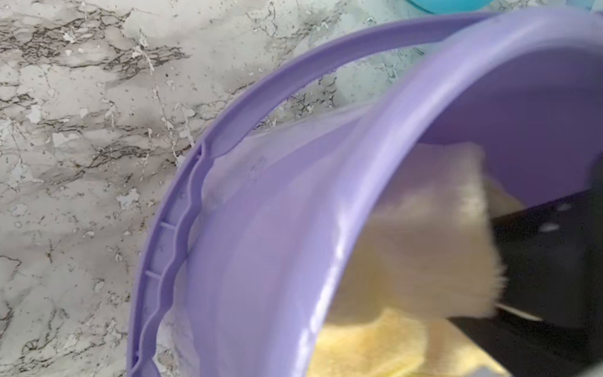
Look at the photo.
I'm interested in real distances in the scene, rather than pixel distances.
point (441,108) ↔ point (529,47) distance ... 3.5 centimetres.
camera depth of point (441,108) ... 8.9 centimetres.
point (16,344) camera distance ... 21.1 centimetres.
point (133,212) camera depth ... 26.2 centimetres.
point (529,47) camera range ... 10.6 centimetres.
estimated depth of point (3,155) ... 23.3 centimetres.
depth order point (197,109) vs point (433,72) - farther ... Point (197,109).
